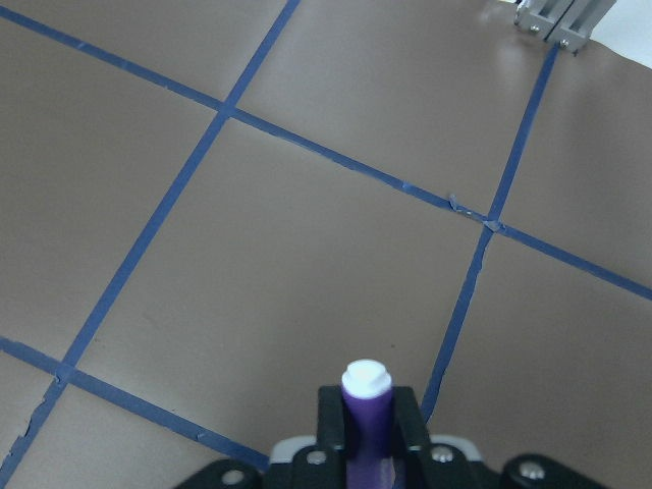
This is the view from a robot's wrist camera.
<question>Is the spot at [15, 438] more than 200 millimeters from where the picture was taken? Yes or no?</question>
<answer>Yes.</answer>
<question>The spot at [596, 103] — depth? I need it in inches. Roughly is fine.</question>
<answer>I'd estimate 17 inches.</answer>
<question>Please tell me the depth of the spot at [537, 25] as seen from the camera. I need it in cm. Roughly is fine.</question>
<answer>Roughly 46 centimeters from the viewpoint.</answer>
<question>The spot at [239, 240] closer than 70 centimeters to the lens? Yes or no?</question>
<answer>Yes.</answer>
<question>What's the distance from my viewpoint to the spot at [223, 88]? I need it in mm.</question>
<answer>Estimated at 416 millimeters.</answer>
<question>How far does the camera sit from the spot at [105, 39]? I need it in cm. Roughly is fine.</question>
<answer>Maybe 42 centimeters.</answer>
